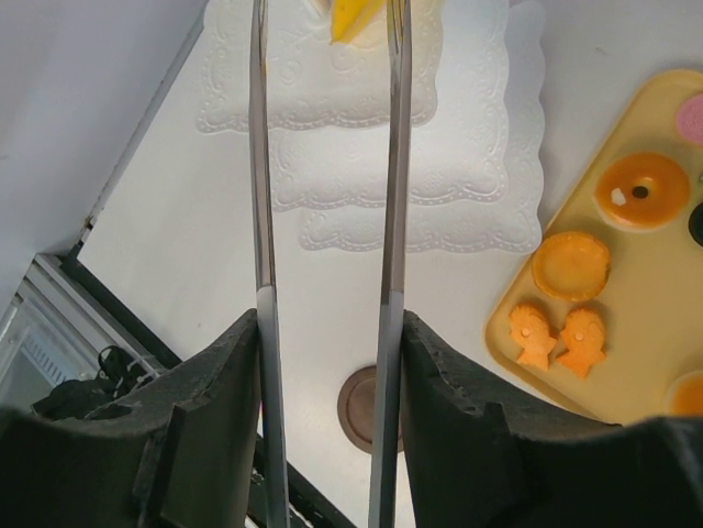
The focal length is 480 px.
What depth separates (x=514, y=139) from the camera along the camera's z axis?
461 mm

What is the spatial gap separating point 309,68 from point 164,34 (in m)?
0.51

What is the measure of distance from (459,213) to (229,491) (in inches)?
16.50

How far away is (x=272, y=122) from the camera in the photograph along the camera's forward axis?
26.8 cm

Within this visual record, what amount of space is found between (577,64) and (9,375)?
33.06 inches

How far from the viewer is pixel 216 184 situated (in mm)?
588

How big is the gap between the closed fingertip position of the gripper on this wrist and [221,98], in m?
0.19

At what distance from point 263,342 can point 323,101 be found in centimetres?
17.4

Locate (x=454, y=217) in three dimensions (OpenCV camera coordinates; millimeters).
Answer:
(102, -47, 479)

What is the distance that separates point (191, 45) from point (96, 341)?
0.44m

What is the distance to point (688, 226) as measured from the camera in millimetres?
411

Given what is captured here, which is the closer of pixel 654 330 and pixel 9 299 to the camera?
pixel 654 330

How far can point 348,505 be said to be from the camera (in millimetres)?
494

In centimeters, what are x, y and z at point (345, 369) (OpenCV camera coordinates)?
(-0.7, 11.2, 50.8)

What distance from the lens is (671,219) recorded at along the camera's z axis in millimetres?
392

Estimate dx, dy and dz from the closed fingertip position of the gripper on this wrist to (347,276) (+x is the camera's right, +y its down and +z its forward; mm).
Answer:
(2, -3, 368)

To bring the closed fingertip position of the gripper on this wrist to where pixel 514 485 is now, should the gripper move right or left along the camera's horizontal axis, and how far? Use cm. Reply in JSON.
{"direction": "right", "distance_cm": 2.5}

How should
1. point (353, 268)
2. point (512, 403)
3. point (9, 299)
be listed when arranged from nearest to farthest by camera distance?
point (512, 403)
point (353, 268)
point (9, 299)

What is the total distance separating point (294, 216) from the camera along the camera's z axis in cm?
54.5

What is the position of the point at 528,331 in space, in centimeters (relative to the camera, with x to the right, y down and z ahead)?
(16.1, 6.2, 43.7)

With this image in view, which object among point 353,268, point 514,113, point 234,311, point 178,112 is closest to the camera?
point 514,113

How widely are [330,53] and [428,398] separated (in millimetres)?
223

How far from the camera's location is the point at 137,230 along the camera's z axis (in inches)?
24.60

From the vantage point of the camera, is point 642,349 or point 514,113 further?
point 514,113

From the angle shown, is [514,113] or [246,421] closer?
[246,421]

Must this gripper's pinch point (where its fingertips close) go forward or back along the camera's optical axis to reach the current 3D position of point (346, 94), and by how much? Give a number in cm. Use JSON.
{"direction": "forward", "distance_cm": 10.9}

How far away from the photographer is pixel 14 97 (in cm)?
54.7
